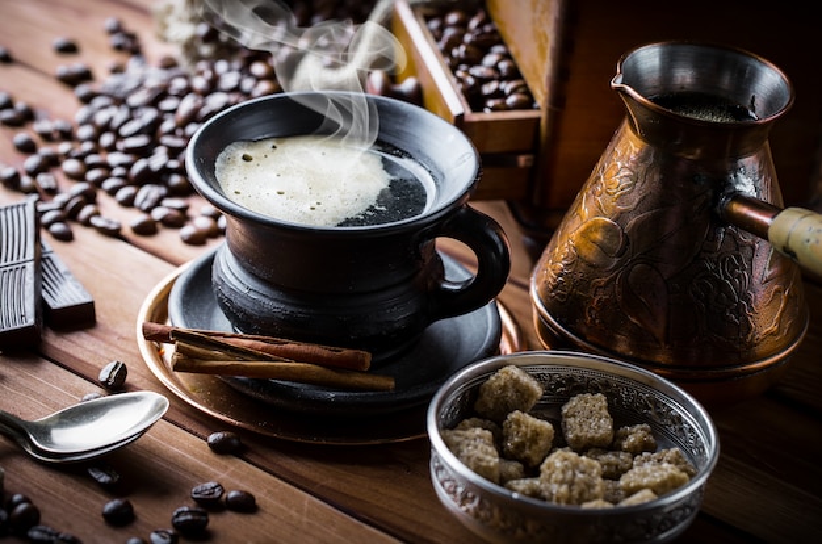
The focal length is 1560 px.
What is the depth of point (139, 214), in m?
0.620
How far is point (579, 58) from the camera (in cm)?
57.3
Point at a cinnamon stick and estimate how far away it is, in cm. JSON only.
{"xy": [271, 346], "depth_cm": 49.9}
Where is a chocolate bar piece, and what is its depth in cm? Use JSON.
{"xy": [63, 294], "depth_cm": 54.9}
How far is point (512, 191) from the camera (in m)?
0.605
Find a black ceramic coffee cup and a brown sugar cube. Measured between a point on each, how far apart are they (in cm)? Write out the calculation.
Black ceramic coffee cup: at (349, 258), depth: about 48.4 cm
Brown sugar cube: at (507, 393), depth: about 47.4 cm
Gap in the image plane: about 6.3 cm
Depth gap = 48.4 - 47.4 = 1.0 cm
Total distance = sqrt(gap in the image plane^2 + depth gap^2) = sqrt(6.3^2 + 1.0^2) = 6.4 cm
